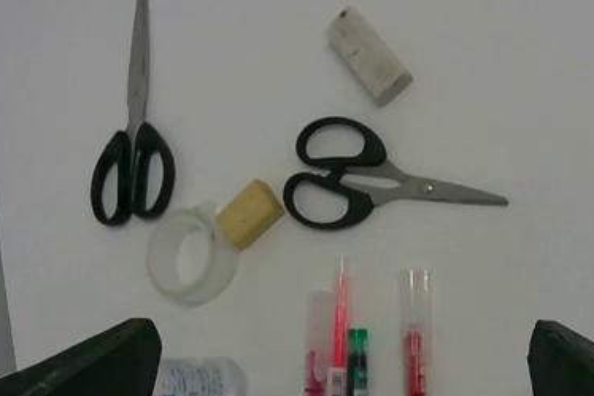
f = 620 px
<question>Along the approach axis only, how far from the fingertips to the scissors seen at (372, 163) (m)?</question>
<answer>0.151</answer>
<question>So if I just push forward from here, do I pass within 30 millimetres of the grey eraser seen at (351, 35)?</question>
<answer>No.</answer>
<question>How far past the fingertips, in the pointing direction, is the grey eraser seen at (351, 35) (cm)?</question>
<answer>20.8</answer>
